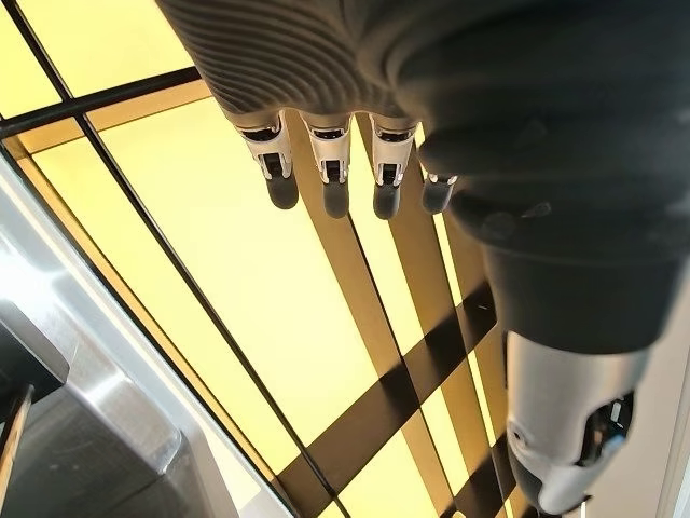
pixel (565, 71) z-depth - 0.047 meters.
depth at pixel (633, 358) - 0.075 meters.
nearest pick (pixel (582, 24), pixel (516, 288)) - Pixel (582, 24).
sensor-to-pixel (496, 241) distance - 0.067 meters.
